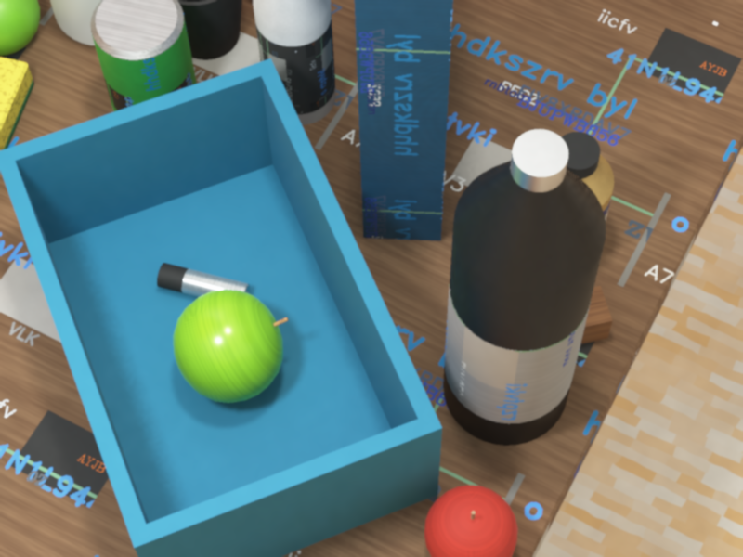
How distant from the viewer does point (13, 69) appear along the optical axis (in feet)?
4.046

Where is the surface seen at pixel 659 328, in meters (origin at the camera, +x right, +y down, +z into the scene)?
(0.341, 0.059, 1.906)

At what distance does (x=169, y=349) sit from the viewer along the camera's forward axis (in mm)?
1150

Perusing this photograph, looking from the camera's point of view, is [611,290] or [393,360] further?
[611,290]

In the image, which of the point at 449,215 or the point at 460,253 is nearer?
the point at 460,253

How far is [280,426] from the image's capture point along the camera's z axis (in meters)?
1.121

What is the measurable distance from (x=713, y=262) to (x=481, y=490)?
3.187 feet

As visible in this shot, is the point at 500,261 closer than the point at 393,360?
Yes

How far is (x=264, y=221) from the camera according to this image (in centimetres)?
119.7

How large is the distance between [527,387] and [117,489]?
26.5 cm

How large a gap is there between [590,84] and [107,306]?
409 mm

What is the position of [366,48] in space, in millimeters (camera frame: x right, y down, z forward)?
(-3, -140, 981)

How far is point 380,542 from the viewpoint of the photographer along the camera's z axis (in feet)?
3.559

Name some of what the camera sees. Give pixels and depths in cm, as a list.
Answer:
- bottle [519, 291]: 91.0 cm
- battery [195, 281]: 115.5 cm

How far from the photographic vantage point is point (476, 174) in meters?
1.217

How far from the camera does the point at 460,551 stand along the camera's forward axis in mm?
1030

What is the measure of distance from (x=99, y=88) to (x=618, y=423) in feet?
2.736

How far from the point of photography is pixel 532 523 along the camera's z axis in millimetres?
1090
